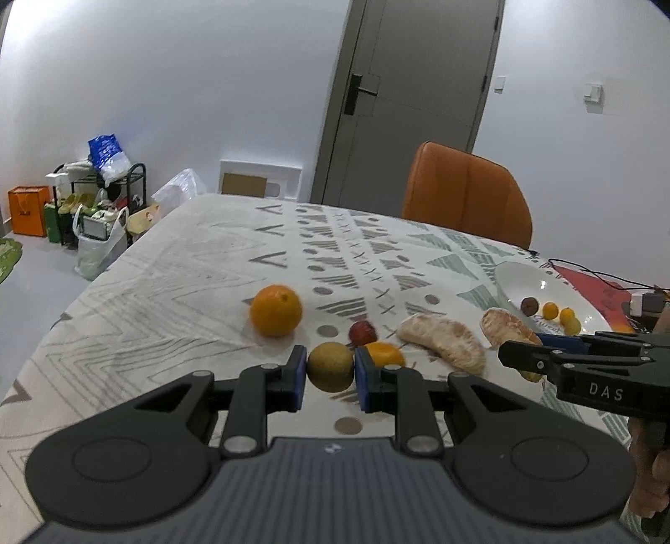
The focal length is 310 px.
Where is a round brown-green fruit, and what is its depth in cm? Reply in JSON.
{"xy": [331, 359], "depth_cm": 13.3}
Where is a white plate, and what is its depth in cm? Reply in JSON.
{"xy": [517, 280], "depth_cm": 38.4}
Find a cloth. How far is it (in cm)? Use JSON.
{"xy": [166, 314], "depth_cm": 23.2}
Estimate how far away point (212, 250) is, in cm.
33.8
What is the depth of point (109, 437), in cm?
5.1
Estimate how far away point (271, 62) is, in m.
1.309
